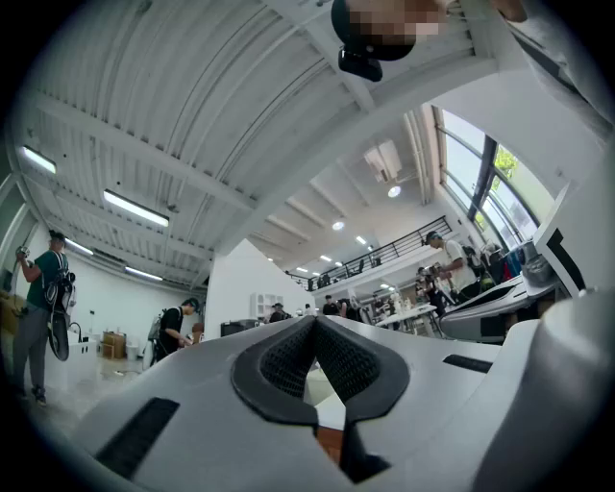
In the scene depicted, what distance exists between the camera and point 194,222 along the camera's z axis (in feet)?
7.033

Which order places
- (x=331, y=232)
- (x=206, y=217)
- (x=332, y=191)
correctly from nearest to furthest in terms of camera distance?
(x=206, y=217)
(x=332, y=191)
(x=331, y=232)

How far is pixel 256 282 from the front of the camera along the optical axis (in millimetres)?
3838

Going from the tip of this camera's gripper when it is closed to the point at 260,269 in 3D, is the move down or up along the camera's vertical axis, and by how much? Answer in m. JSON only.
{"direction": "down", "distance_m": 0.652}

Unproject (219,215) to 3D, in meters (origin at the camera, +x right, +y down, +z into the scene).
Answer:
(-1.511, -0.512, 2.163)

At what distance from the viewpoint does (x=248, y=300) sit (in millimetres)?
3326

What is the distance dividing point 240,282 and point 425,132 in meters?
6.492

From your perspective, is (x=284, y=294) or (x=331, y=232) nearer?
(x=284, y=294)

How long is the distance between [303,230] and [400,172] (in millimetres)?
5366

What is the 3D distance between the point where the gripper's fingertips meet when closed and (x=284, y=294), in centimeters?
478.5

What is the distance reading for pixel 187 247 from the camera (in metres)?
2.564

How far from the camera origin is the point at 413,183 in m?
5.390

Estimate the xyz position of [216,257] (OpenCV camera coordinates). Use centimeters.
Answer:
(-198.4, 22.8, 276.3)

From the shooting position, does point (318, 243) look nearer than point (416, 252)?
No

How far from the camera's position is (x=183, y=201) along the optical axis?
1753 mm

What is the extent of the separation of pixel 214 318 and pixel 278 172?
2.705 m

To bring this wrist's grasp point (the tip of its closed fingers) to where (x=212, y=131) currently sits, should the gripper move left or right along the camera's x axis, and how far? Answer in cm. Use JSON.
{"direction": "left", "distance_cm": 103.5}

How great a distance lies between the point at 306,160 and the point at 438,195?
6231 millimetres

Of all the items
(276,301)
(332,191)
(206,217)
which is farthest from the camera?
(332,191)

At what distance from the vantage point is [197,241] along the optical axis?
260.3 centimetres

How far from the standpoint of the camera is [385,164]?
4.266m

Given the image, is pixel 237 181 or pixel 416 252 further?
pixel 416 252

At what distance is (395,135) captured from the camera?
142.92 inches

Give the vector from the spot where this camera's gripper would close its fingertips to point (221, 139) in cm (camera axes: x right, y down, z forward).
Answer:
(-97.4, -121.7, 111.2)

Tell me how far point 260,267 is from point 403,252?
5531 mm

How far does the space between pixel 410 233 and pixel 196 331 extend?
7657mm

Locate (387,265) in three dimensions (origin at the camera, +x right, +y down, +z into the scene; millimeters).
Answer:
(3254, 816, 5646)
